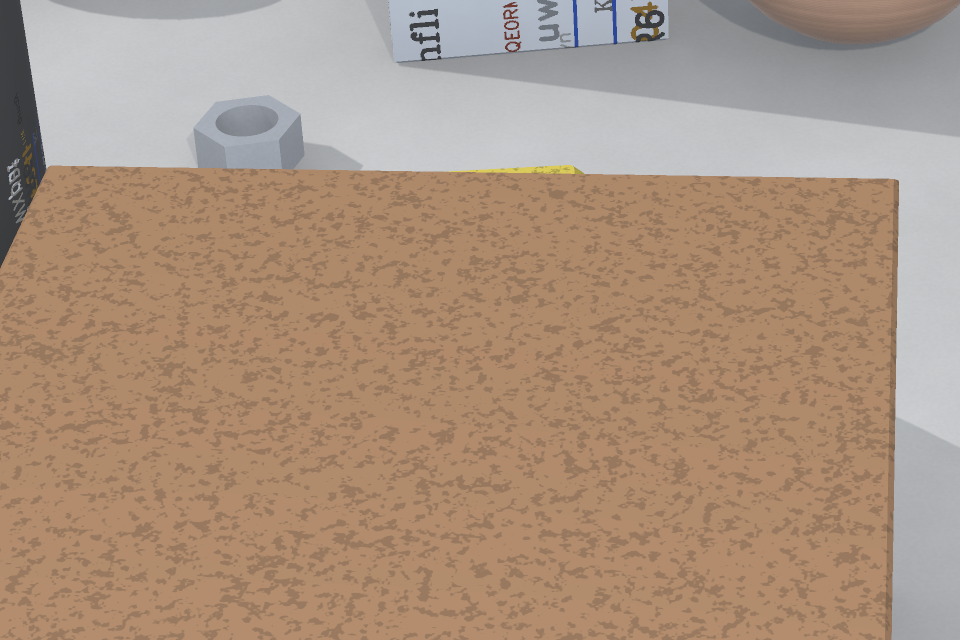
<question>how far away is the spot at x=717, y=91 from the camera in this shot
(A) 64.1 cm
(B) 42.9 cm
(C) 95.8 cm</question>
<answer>A</answer>
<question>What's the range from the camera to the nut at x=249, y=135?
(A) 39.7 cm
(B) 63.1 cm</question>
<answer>B</answer>
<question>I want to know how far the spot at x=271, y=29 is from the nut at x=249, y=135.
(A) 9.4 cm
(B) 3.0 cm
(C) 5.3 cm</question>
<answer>C</answer>
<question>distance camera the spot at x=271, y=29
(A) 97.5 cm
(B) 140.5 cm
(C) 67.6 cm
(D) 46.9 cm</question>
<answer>C</answer>
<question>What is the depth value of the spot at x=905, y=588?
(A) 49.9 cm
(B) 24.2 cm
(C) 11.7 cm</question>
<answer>A</answer>
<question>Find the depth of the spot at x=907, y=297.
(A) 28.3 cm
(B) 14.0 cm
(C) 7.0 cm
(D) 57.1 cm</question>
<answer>D</answer>
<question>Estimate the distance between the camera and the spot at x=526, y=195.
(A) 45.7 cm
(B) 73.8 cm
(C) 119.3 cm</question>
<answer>A</answer>
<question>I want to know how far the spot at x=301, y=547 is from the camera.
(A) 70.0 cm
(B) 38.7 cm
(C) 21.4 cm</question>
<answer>B</answer>
